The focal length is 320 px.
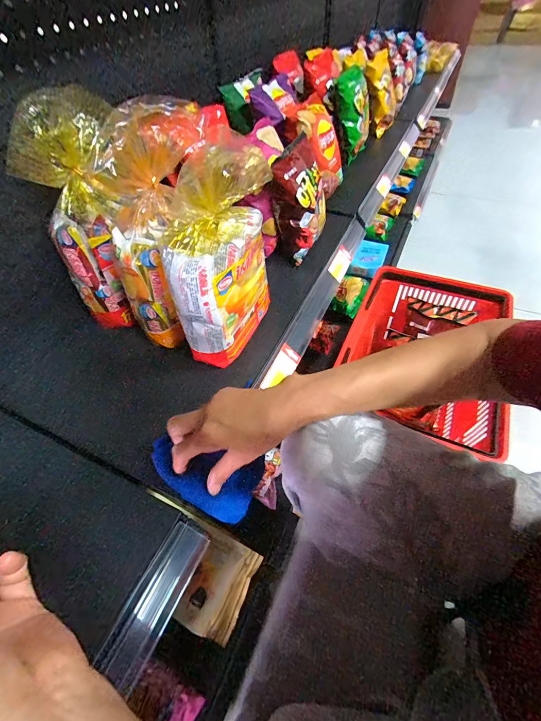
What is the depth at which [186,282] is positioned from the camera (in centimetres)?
36.7

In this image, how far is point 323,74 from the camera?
752 mm

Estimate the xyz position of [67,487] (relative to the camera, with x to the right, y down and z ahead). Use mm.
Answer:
(-319, 199, 506)

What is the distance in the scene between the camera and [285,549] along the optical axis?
2.041 ft

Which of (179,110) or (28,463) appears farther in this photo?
(28,463)

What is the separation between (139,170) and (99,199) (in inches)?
4.31

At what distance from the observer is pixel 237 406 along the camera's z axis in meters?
0.35

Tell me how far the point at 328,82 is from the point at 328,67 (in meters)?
0.03

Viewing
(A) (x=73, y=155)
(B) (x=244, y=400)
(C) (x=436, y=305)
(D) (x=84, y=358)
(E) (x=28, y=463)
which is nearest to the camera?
(B) (x=244, y=400)

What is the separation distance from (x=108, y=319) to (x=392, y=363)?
43.7 cm

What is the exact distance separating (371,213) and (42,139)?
1089 millimetres

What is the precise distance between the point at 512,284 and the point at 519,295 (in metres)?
0.08

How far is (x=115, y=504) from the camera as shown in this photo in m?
0.54

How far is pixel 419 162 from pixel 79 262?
1.59 meters

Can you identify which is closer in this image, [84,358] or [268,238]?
[84,358]

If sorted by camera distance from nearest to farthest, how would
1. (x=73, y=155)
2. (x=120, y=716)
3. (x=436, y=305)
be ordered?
1. (x=120, y=716)
2. (x=73, y=155)
3. (x=436, y=305)

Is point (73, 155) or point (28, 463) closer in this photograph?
point (73, 155)

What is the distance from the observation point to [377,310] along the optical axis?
934 millimetres

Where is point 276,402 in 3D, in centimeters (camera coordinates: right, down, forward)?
(0.7, 4.5, 34.1)

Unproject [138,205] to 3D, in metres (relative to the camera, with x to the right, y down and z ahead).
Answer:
(-0.161, -0.190, 0.396)

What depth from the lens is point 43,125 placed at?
37.4 cm

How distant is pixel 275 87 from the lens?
2.258ft

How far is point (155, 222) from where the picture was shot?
0.42 meters
